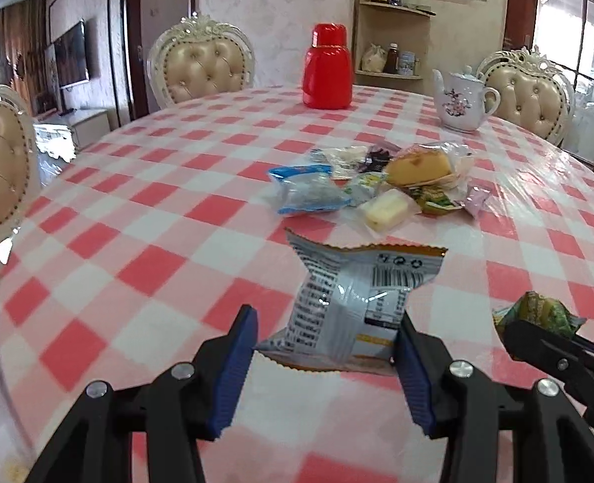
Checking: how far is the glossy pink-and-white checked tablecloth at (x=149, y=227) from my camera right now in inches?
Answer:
About 13.0in
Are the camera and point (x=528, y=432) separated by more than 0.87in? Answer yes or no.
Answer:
Yes
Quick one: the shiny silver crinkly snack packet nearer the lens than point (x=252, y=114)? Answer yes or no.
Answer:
Yes
